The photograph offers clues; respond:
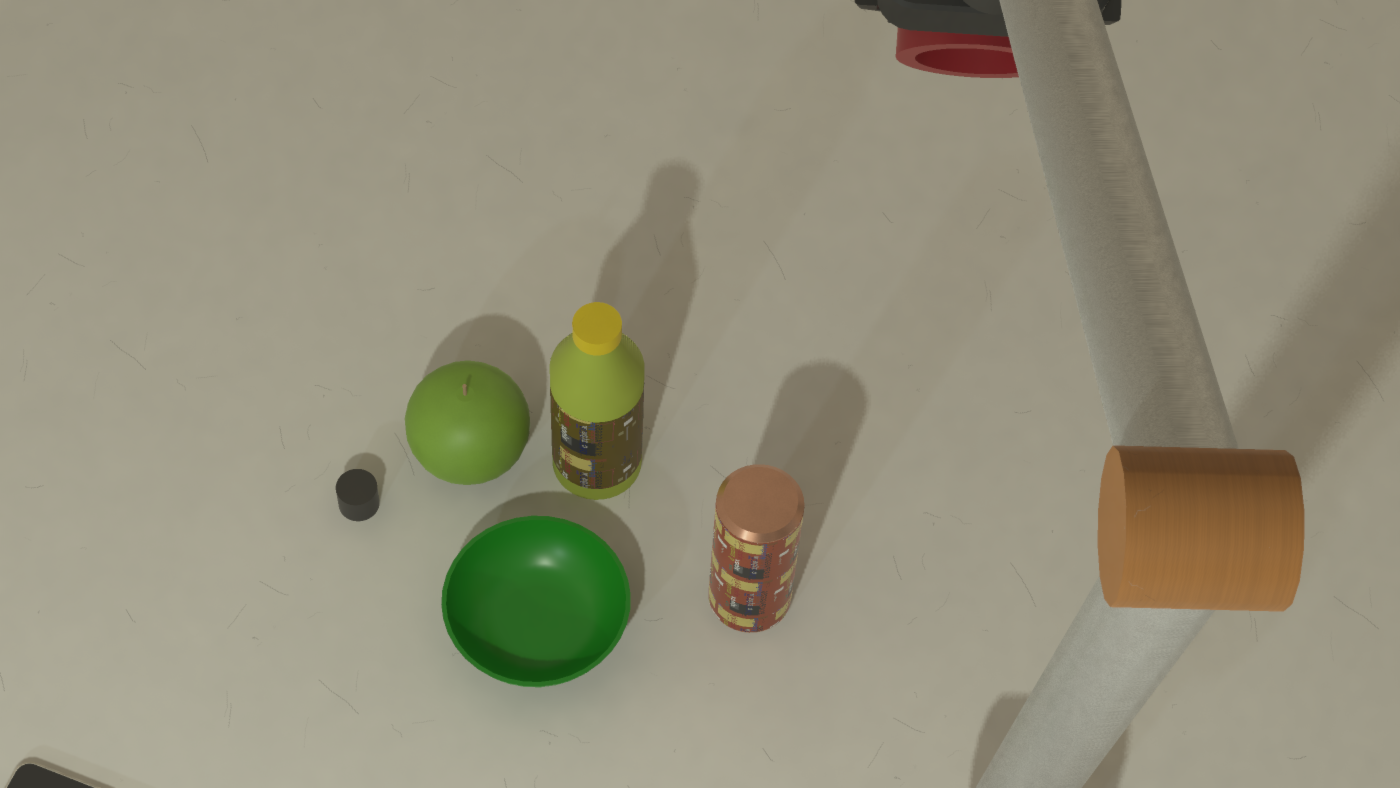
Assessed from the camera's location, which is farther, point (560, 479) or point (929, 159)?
point (929, 159)

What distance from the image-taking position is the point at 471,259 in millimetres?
1828

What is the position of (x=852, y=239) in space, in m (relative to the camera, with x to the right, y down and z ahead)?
(0.106, -0.107, 1.847)

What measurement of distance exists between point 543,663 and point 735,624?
0.405 feet

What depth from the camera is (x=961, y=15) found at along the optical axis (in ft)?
4.973

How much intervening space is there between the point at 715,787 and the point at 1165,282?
0.677m

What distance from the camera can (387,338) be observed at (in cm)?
179.4

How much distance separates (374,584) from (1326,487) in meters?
0.628

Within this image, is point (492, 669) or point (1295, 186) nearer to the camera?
point (492, 669)

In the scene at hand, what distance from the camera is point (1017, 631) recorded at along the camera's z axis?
1.700 metres

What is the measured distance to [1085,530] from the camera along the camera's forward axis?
173.9cm

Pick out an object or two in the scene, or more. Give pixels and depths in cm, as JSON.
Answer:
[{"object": "cylinder", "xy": [357, 495], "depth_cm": 170.8}, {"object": "bowl", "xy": [536, 601], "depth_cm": 169.5}]

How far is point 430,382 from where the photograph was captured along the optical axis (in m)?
1.700

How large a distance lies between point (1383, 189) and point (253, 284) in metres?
0.793

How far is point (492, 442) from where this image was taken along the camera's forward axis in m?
1.687

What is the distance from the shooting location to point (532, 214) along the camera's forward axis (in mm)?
1848

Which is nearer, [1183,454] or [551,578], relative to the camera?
[1183,454]

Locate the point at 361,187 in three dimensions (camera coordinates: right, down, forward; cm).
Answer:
(-23.6, -14.4, 185.5)
